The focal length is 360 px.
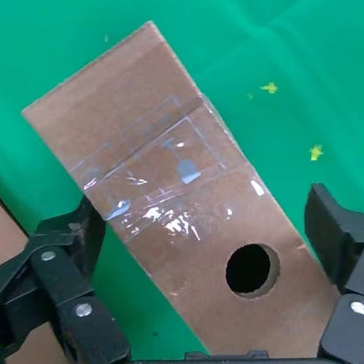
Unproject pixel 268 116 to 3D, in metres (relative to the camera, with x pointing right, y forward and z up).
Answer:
(0.067, 0.284, 0.051)

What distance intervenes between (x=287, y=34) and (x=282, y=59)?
18 millimetres

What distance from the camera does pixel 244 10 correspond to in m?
0.276

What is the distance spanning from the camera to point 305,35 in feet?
0.908

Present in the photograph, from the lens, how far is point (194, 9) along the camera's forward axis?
27.5 centimetres

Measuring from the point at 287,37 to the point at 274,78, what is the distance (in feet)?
0.100

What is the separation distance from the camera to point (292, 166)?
288mm

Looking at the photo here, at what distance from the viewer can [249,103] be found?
28.2 centimetres

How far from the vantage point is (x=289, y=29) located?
0.906ft

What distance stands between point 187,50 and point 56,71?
4.02 inches

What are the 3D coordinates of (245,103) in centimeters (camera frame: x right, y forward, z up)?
(4.9, 28.2, 6.1)

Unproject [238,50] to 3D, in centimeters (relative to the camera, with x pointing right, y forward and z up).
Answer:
(4.2, 27.9, 10.0)

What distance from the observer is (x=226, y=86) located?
0.922ft

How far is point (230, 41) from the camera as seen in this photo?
0.278 metres

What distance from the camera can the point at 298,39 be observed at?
0.907 ft
